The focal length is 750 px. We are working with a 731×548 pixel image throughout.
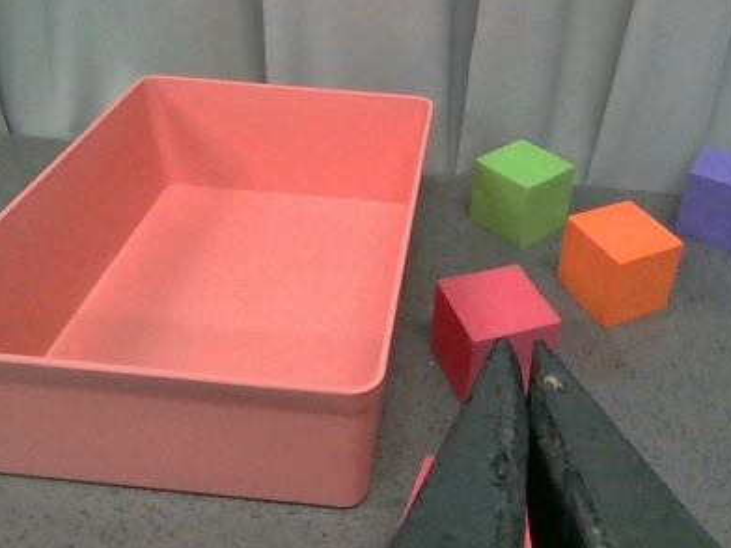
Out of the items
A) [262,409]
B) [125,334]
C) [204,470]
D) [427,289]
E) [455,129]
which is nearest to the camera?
[262,409]

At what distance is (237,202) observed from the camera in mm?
662

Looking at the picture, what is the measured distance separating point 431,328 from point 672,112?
29.9 cm

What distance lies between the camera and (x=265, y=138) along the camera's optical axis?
0.640 metres

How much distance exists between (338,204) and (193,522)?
0.324 meters

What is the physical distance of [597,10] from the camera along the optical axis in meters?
0.604

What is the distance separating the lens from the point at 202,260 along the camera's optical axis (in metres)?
0.594

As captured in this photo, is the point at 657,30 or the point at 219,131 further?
the point at 219,131

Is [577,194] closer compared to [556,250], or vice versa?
[556,250]

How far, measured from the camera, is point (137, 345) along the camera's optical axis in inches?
20.25

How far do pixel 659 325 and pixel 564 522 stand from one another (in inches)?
19.74

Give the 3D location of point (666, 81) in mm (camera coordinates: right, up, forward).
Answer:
(257, 165, 607)

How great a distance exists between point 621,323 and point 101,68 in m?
0.528

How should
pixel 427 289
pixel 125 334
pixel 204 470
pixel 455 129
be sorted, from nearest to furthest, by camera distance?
pixel 204 470, pixel 125 334, pixel 427 289, pixel 455 129

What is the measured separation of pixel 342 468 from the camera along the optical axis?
0.384 m

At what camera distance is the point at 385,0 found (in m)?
0.621

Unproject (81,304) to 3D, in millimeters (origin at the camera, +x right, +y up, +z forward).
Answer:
(-199, -21, 548)

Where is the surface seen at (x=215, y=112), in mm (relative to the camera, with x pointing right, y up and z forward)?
(-125, 136, 632)

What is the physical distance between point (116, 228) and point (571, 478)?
1.840ft

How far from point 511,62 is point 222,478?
1.364 feet

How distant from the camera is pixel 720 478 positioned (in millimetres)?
426

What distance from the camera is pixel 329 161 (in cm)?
64.3

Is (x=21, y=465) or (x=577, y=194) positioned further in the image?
(x=577, y=194)
